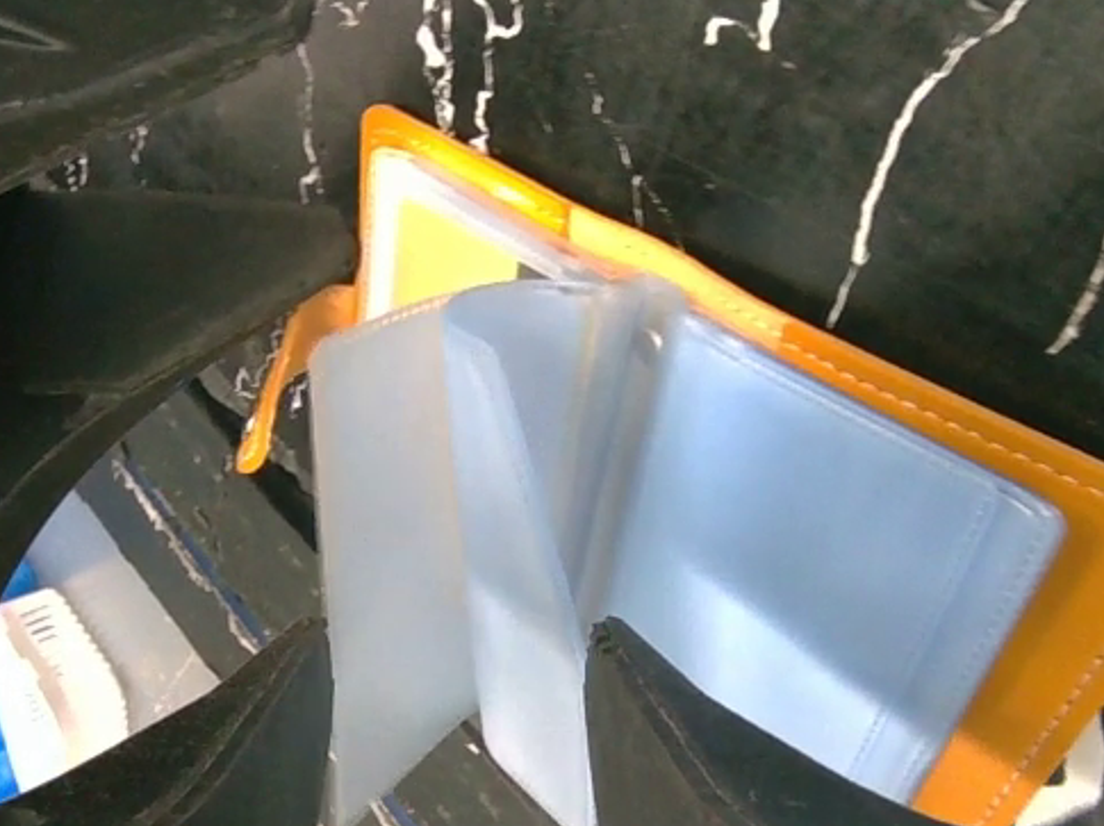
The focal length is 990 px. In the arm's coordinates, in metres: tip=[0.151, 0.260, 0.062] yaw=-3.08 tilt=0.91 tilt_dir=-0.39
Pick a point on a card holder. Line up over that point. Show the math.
Card holder: at (631, 474)
Spot straight below the gripper: (559, 577)
Offset right in the picture ≈ -0.003 m
Offset up in the picture ≈ 0.010 m
Picture right, in the arm's axes = (cos(yaw), sin(yaw)) = (cos(-3.08), sin(-3.08)) = (-0.998, -0.062)
Picture up, in the arm's axes = (-sin(yaw), cos(yaw)) = (0.062, -0.998)
Move = offset right × picture right + offset up × picture up = -0.003 × (-0.998, -0.062) + 0.010 × (0.062, -0.998) = (0.004, -0.010) m
Target = tip + move = (0.151, 0.260) + (0.004, -0.010) = (0.155, 0.250) m
Distance to move = √(0.004² + (-0.010)²) = 0.011 m
Lined up before moving (within 0.02 m)? 0.011 < 0.02, so yes
